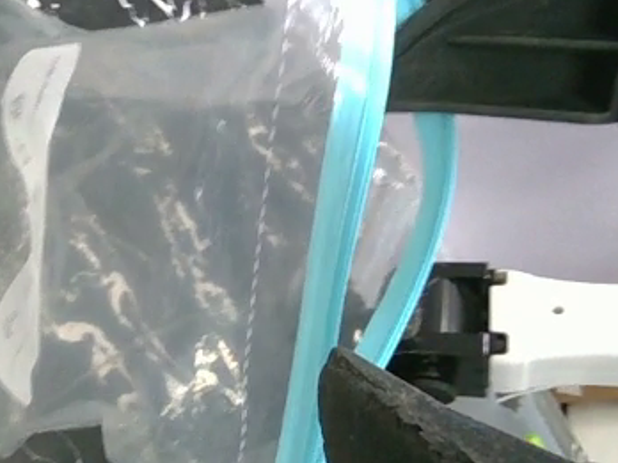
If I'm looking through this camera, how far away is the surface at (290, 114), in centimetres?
Roughly 20.2 cm
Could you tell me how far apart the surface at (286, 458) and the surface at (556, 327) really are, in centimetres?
Roughly 32.2 cm
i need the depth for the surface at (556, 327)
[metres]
Roughly 0.495 m
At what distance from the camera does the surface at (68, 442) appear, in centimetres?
Roughly 39.6 cm
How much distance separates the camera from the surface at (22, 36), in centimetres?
Roughly 43.1 cm
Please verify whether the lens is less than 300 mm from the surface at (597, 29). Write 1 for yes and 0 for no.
1
